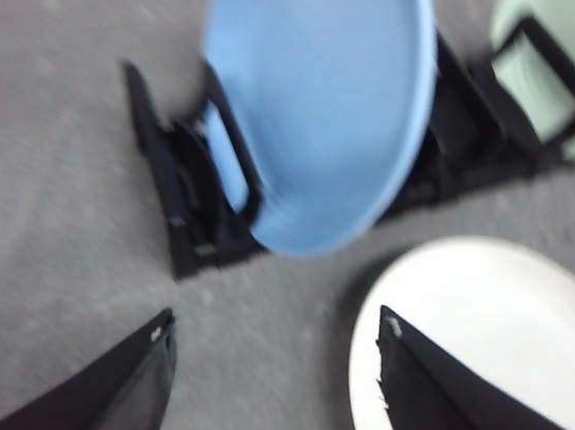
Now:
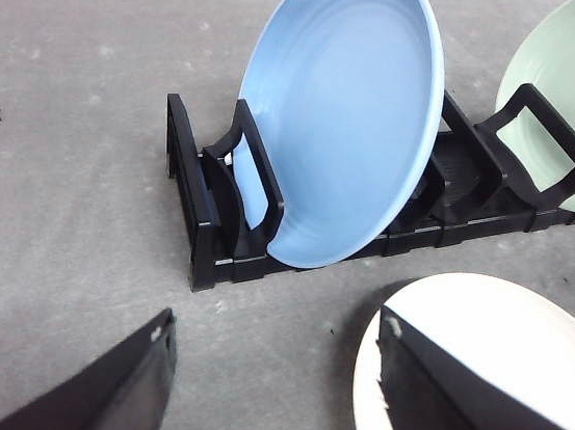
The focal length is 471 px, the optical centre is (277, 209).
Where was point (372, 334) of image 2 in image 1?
[367, 318]
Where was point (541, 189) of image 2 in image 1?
[541, 133]
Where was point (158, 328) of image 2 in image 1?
on the gripper
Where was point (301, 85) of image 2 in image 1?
[276, 43]
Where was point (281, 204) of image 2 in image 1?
[260, 187]
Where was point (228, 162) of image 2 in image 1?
[202, 135]
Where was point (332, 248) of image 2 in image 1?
[320, 237]
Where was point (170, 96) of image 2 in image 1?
[125, 65]
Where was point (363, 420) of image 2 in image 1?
[360, 408]
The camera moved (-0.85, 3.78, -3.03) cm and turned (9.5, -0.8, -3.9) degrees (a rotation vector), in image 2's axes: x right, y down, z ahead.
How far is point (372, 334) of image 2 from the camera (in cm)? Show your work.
In image 1: (367, 318)
Lens distortion: small
Corrected for the turn = (367, 318) rotated by (-9.5, 0.8, 3.9) degrees = (368, 411)
Parallax in y = 411 − 334 = 77 px
Pixels from centre = 411 − 209 = 202 px
Depth = (focal length × move down − pixels from centre × move ahead) / parallax = (471 × 3.78 − 202 × (-3.03)) / 77 = (1780.38 − (-612.06)) / 77 = 2392.44 / 77 = 31.1 cm
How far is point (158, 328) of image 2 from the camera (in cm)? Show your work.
In image 1: it moves with the camera, so can't triangulate
Depth by eye ≈ 11.0 cm
